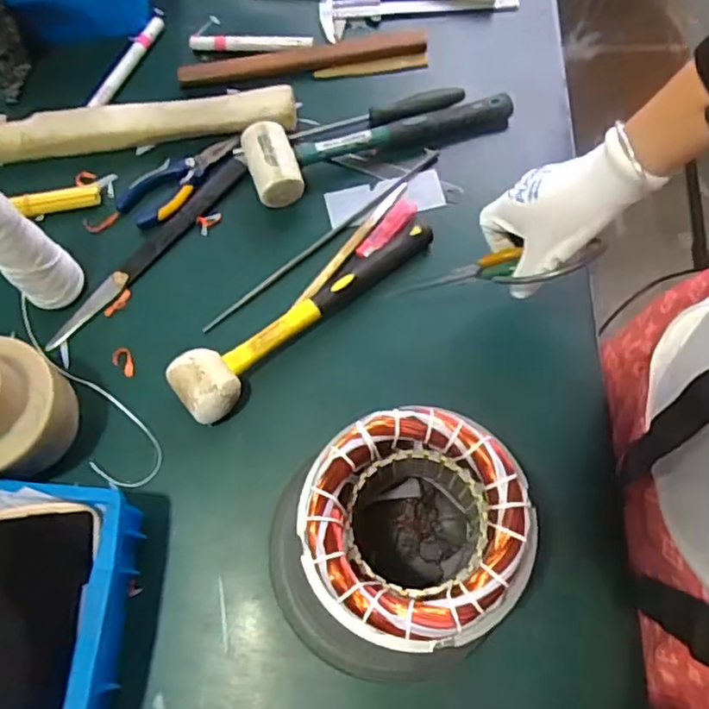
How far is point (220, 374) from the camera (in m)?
0.554
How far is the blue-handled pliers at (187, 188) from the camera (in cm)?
65.4
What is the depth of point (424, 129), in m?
0.625
